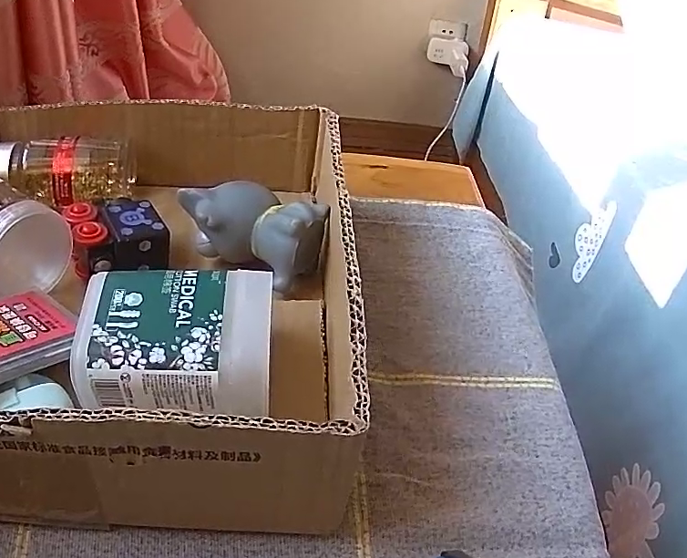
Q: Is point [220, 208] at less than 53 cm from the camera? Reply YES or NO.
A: YES
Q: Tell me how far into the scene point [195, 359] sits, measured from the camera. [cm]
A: From where the picture was taken, point [195, 359] is about 26.3 cm away.
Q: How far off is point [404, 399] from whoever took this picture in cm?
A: From the lens, point [404, 399] is about 34.2 cm away.
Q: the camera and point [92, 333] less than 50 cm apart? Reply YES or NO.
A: YES
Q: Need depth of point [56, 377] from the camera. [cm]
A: The estimated depth of point [56, 377] from the camera is 29.2 cm.
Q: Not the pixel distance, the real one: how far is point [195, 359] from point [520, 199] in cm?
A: In the real scene, point [195, 359] and point [520, 199] are separated by 98.4 cm, point to point.
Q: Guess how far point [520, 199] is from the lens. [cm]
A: The camera is separated from point [520, 199] by 115.8 cm.
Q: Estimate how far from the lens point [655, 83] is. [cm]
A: From where the picture was taken, point [655, 83] is about 110.9 cm away.
